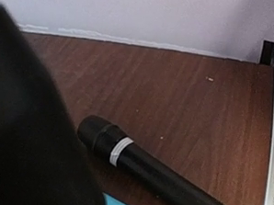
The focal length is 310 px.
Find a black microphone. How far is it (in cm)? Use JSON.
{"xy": [158, 177], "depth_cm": 32.2}
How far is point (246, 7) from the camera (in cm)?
52.0
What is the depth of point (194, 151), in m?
0.379
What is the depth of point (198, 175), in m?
0.350
